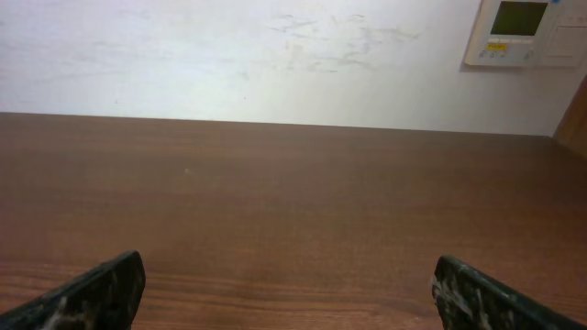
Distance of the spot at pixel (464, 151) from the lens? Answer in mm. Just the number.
552
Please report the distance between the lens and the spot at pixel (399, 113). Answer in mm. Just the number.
611
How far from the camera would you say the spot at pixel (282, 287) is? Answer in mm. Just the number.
285
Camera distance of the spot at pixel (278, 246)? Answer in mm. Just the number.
330
